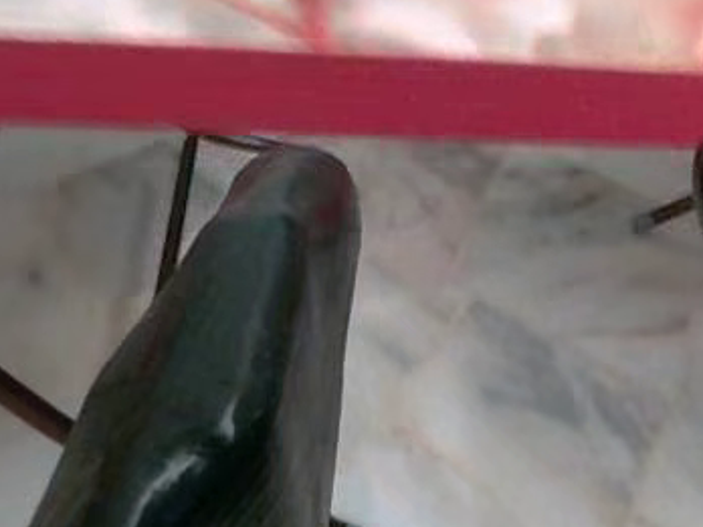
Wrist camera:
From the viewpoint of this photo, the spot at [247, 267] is 68 mm away.
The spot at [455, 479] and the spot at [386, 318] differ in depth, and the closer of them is the spot at [455, 479].
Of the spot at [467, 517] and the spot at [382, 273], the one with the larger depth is the spot at [382, 273].
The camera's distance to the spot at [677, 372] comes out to 978 mm.
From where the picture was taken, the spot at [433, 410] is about 929 mm away.
